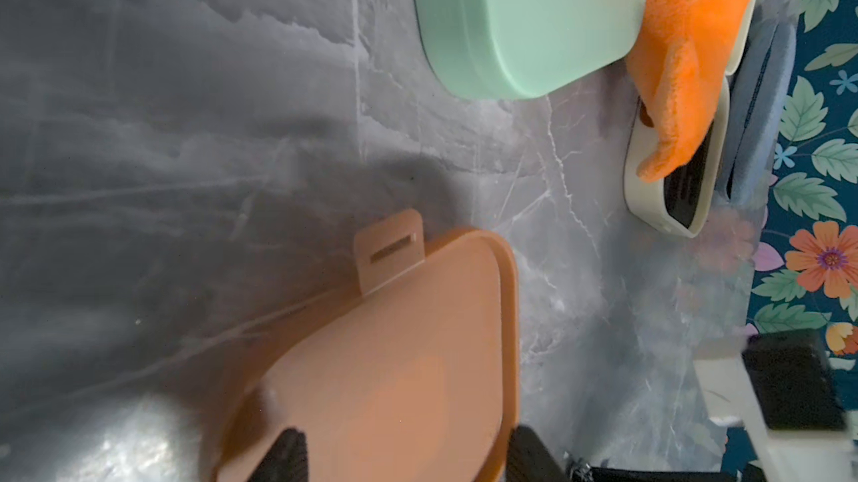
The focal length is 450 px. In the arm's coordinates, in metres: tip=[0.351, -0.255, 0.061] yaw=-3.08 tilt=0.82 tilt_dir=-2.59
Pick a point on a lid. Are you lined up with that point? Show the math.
Lid: at (393, 387)
Going straight down, the gripper lands at: (325, 383)
Gap right in the image ≈ 0.024 m
Gap up in the image ≈ -0.008 m
Image right, in the arm's axes = (cos(yaw), sin(yaw)) = (cos(-3.08), sin(-3.08)) = (-0.998, -0.062)
Image up, in the arm's axes = (-sin(yaw), cos(yaw)) = (0.062, -0.998)
Move = gap right × image right + gap up × image up = 0.024 × (-0.998, -0.062) + (-0.008) × (0.062, -0.998) = (-0.024, 0.006) m
Goal = tip + move = (0.351, -0.255) + (-0.024, 0.006) = (0.327, -0.249) m
Length of the move = √((-0.024)² + 0.006²) = 0.025 m
Lined up (within 0.02 m)? 0.025 ≥ 0.02, so no
